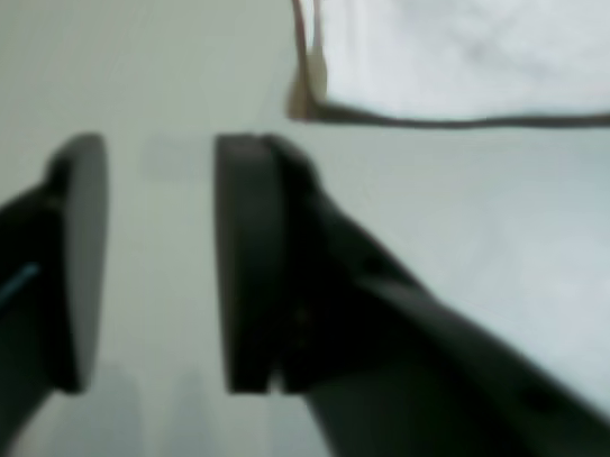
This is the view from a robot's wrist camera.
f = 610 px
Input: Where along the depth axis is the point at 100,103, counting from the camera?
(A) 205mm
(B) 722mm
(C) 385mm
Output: (A)
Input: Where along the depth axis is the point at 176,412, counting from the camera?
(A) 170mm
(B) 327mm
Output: (A)
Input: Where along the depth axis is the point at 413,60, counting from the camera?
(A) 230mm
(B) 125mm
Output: (A)
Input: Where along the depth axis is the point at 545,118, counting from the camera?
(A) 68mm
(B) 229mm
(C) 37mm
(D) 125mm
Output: (B)
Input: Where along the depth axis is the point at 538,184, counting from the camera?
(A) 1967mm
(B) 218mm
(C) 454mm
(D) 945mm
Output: (B)
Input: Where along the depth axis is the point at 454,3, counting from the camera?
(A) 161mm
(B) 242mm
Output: (B)
